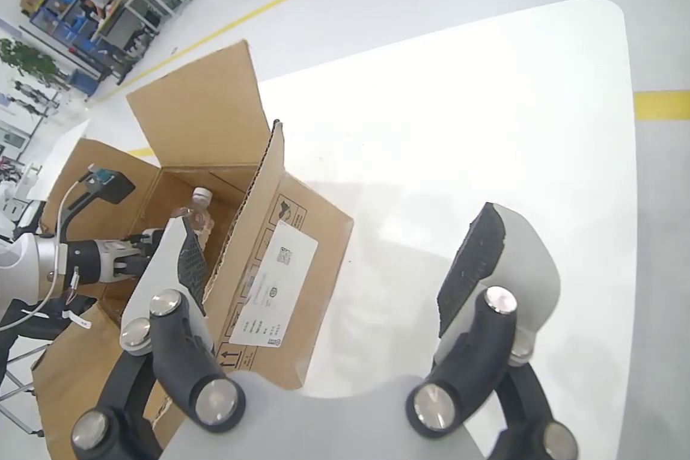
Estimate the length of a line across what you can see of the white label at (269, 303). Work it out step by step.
True size ≈ 12.3 cm
Endpoints: (253, 345), (299, 231)
Apparent size = √((299 - 253)² + (345 - 231)²) = 123 px
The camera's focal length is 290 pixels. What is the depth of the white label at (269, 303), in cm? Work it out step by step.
Distance from the camera = focal length · true size / apparent size = 290 · 12.3 / 123 = 29.0 cm
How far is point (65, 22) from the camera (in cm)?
367.7
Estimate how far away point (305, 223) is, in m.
0.322
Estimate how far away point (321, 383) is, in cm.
33.5
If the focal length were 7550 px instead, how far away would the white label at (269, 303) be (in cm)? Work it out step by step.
Distance from the camera = focal length · true size / apparent size = 7550 · 12.3 / 123 = 755.0 cm
